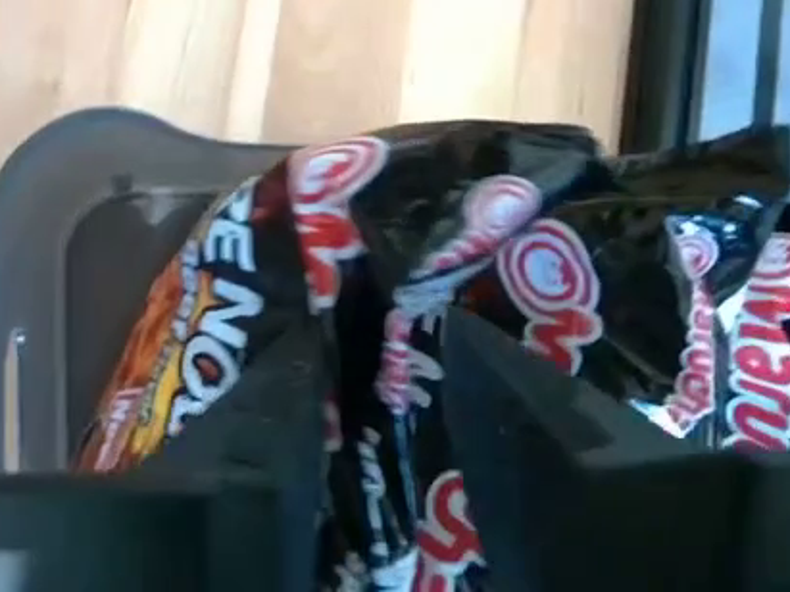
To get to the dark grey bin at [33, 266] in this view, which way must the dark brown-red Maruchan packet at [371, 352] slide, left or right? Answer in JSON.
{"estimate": "left"}
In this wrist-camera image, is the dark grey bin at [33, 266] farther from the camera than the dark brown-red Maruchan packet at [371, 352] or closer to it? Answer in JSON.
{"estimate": "farther"}
